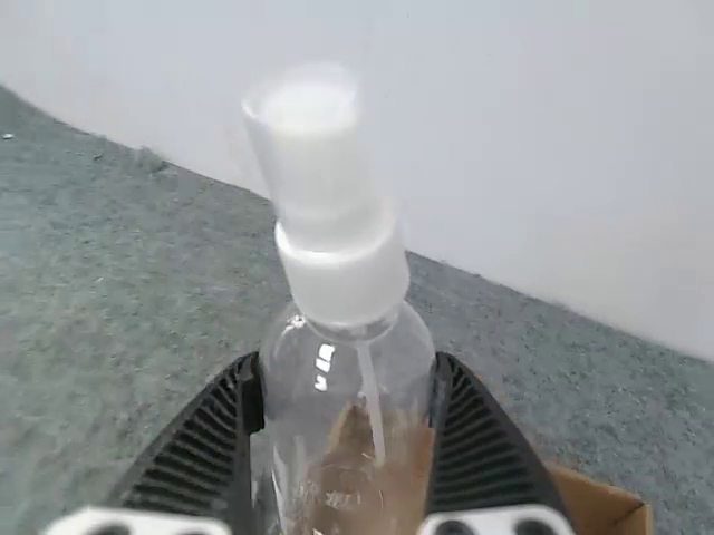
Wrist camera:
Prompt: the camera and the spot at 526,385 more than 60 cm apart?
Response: no

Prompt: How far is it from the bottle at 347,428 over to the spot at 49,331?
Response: 35.3 cm

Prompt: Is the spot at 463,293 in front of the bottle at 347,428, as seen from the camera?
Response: no

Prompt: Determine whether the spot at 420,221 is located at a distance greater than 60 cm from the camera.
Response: no

